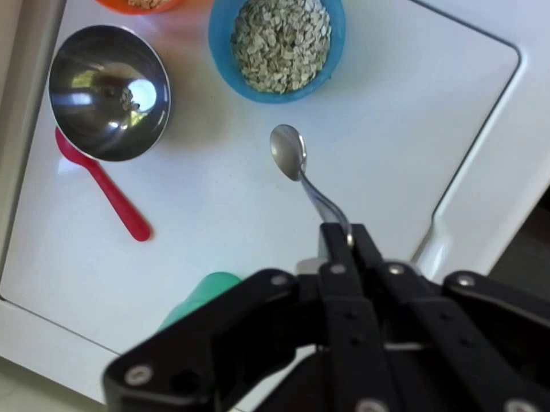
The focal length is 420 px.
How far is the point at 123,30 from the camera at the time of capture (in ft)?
1.195

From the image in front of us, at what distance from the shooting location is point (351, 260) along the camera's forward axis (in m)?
0.138

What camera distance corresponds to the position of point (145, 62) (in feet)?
1.279

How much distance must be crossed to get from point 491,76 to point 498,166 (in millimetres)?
86

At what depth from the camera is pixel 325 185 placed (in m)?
0.441

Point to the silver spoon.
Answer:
(287, 150)

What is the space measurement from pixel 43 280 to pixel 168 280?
0.532ft

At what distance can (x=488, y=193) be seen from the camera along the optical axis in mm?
423

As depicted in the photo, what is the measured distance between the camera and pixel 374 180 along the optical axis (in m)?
0.434

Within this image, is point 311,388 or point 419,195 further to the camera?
point 419,195

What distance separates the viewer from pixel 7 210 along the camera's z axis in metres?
0.487

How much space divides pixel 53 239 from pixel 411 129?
1.376 feet

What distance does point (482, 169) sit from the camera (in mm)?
418

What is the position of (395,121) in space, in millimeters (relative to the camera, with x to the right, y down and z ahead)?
(118, -84, 418)

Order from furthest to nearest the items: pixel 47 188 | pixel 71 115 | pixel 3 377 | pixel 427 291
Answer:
pixel 3 377
pixel 47 188
pixel 71 115
pixel 427 291

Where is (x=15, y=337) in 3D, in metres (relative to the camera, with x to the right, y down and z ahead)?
(-0.338, 0.172, 0.538)

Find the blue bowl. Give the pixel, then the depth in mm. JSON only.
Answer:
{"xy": [218, 54], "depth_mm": 383}

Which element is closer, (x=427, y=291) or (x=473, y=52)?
(x=427, y=291)

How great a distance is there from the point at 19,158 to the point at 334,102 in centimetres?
35.3

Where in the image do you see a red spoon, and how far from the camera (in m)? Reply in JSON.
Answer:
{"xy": [117, 200], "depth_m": 0.461}

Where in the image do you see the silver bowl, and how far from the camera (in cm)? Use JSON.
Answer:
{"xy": [80, 129], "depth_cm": 39.6}
